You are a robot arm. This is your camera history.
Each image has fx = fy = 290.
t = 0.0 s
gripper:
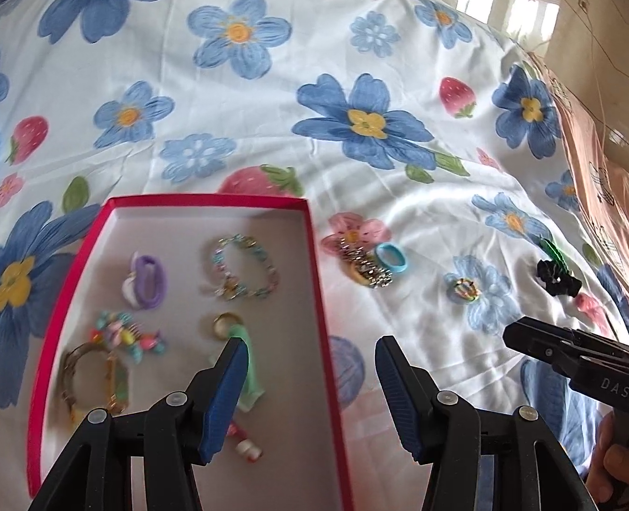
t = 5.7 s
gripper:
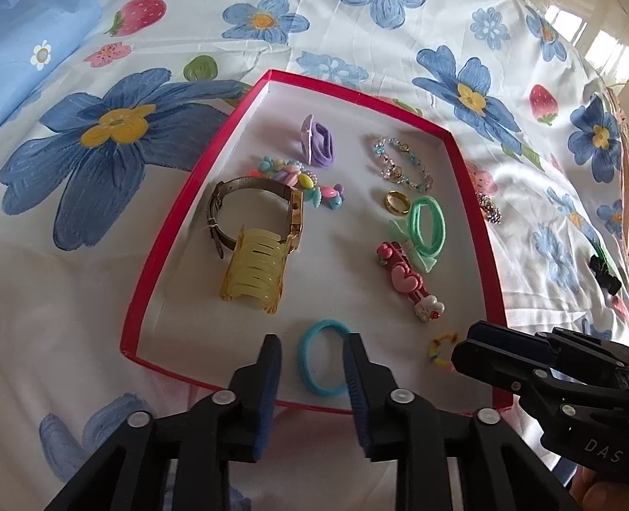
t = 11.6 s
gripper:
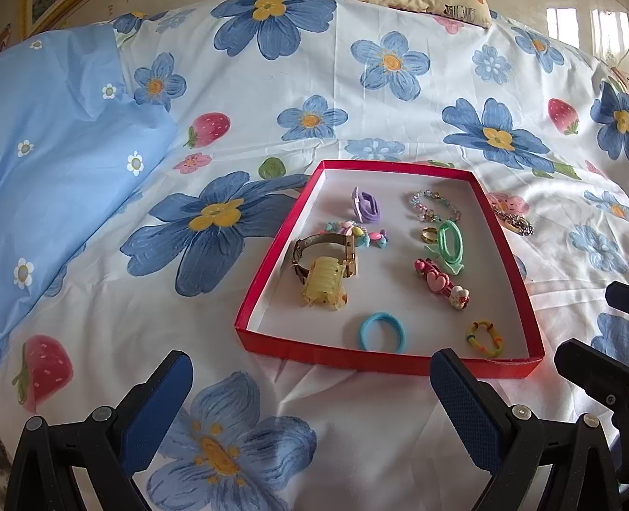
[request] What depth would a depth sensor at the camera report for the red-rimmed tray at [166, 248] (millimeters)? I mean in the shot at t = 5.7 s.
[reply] ~135 millimetres
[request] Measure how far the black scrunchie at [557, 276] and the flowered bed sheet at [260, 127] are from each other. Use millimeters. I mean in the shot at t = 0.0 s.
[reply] ~517 millimetres
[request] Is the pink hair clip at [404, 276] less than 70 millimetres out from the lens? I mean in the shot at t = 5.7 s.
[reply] No
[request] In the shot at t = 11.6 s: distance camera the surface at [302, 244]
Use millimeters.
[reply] ~277 millimetres
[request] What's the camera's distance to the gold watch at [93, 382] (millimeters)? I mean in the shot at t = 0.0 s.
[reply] ~150 millimetres
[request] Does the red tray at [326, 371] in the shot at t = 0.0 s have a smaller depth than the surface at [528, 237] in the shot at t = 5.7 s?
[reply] Yes
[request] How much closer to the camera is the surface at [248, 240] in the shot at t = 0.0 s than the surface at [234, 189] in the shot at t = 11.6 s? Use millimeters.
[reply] 178 millimetres
